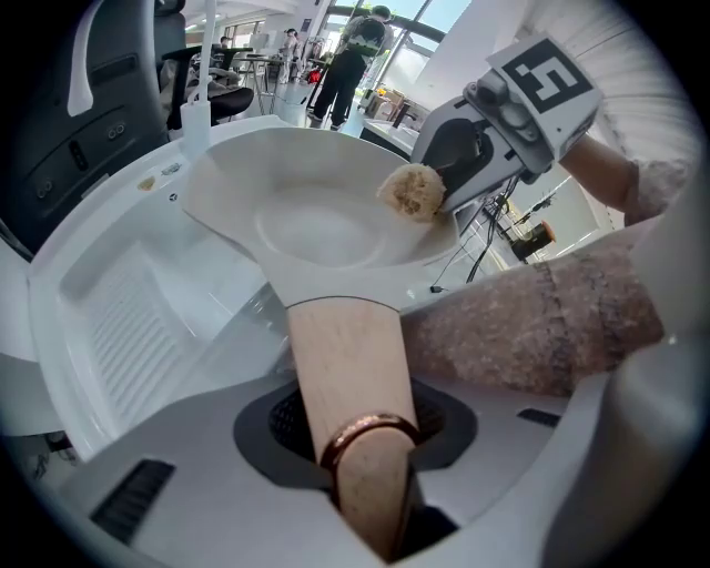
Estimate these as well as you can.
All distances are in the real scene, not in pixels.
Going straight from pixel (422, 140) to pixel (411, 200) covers 7.8 cm.
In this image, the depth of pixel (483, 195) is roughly 12.7 cm.
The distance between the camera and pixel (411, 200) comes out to 13.4 cm.
